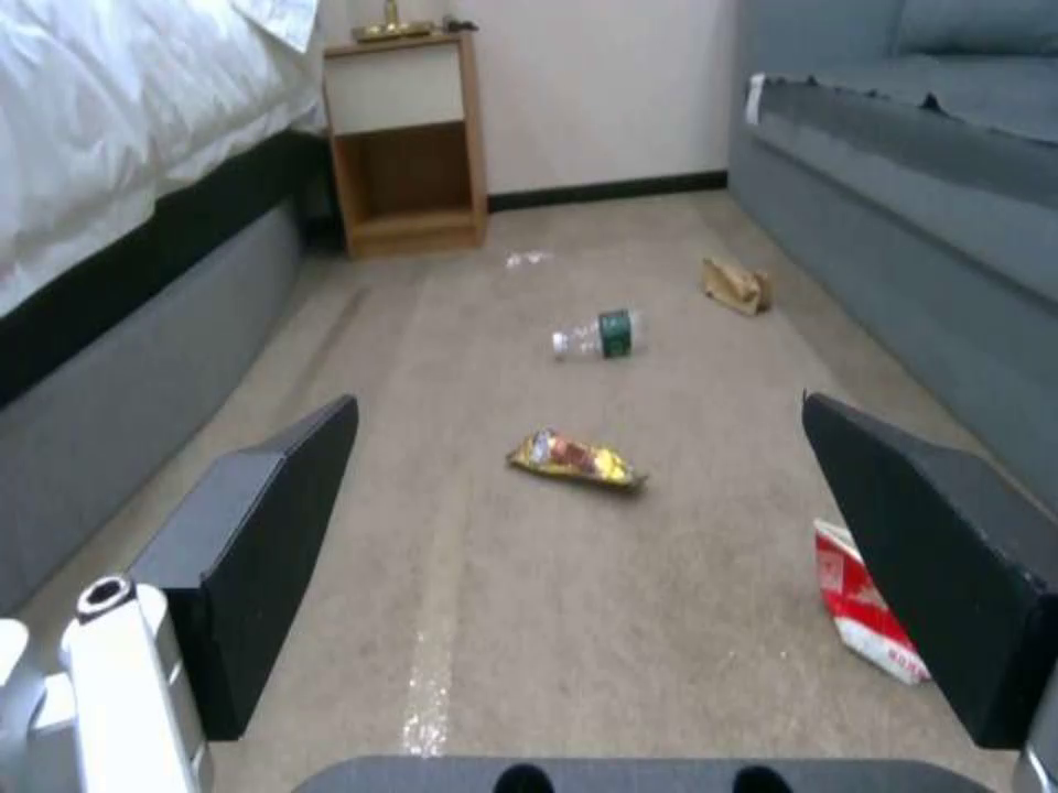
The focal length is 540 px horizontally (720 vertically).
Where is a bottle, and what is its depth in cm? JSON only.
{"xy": [612, 334], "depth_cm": 100.3}
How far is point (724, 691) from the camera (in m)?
0.513
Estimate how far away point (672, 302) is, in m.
1.202
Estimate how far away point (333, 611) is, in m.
0.625
